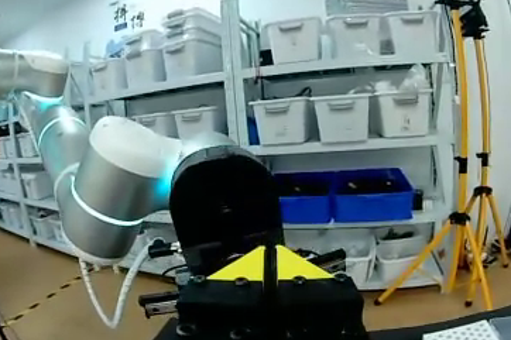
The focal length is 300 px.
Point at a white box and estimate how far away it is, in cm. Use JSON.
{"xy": [343, 114], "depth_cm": 139.1}
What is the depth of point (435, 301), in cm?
135.7
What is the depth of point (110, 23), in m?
2.35
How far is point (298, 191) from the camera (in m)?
1.80
